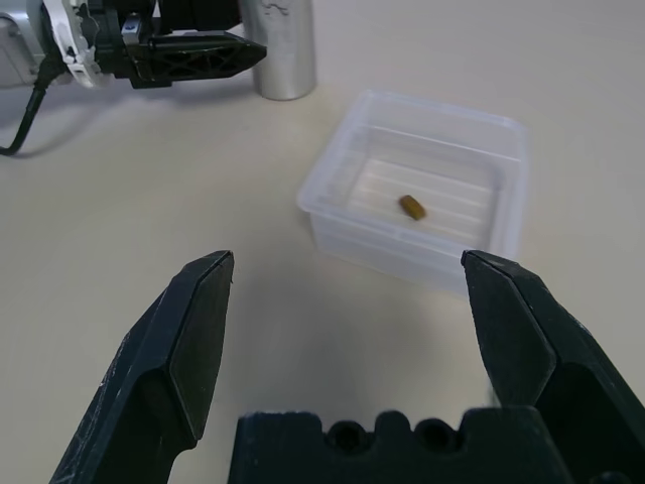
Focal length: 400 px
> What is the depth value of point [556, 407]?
7.9cm
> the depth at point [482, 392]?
17.5cm
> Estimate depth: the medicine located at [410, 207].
23.6cm
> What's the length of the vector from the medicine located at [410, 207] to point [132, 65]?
21.5cm
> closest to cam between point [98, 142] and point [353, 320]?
point [353, 320]
